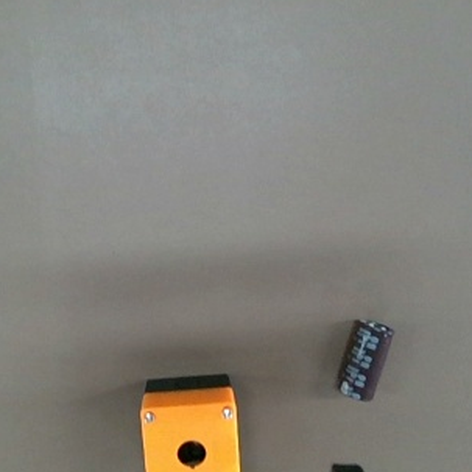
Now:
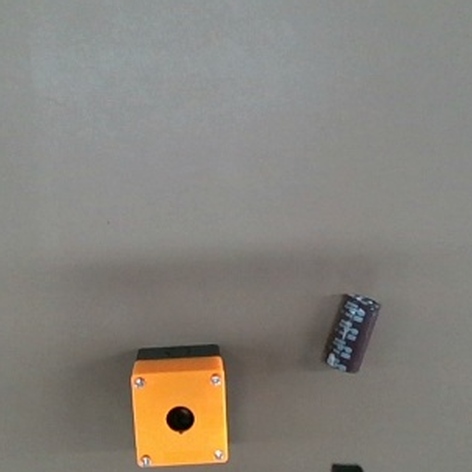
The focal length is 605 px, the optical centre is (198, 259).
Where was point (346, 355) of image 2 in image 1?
[360, 384]
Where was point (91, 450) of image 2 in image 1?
out of view
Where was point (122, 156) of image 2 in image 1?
[127, 185]
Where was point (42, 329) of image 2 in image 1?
[49, 362]
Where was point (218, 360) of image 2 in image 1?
[229, 391]
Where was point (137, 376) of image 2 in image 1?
[147, 410]
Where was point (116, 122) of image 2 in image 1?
[120, 150]
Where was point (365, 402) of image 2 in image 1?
[380, 429]
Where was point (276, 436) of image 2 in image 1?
[290, 466]
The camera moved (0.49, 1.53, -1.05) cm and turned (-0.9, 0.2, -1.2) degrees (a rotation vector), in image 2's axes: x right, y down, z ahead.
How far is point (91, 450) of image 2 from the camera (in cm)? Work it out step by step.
Same point in image 1: out of view, so can't triangulate
Depth by eye ~ 54.1 cm
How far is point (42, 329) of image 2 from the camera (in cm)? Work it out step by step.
Same point in image 1: (49, 362)
Lens distortion: small
With the camera's turn undone = (49, 362) rotated by (0.9, -0.2, 1.2) degrees = (45, 349)
Parallax in y = 349 - 329 = 20 px
Pixels from centre = 349 - 259 = 90 px
Depth = (focal length * move down - pixels from centre * move ahead) / parallax = (605 * 1.53 - 90 * (-1.05)) / 20 = (925.65 - (-94.5)) / 20 = 1020.15 / 20 = 51.0 cm
